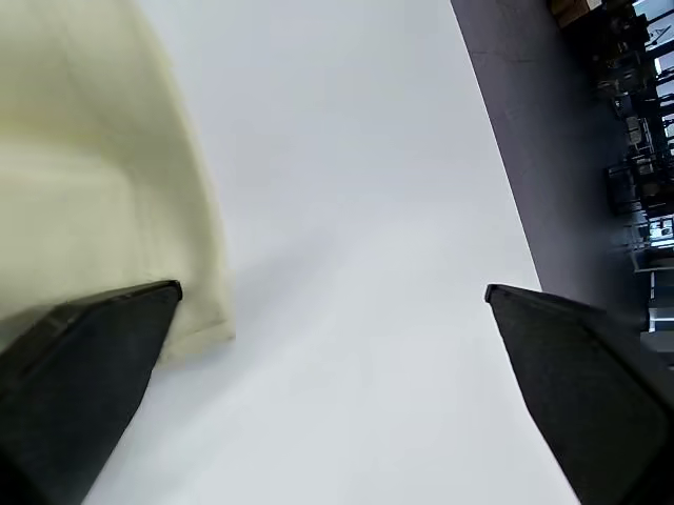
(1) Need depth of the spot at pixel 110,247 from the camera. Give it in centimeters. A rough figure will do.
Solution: 9 centimeters
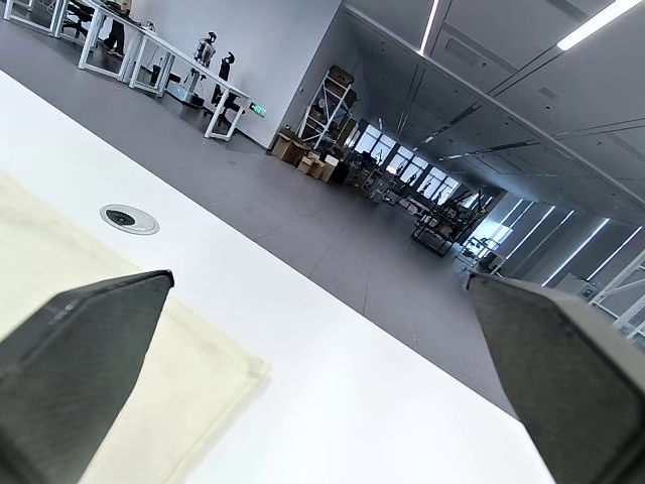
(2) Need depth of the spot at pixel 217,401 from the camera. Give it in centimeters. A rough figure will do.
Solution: 22 centimeters
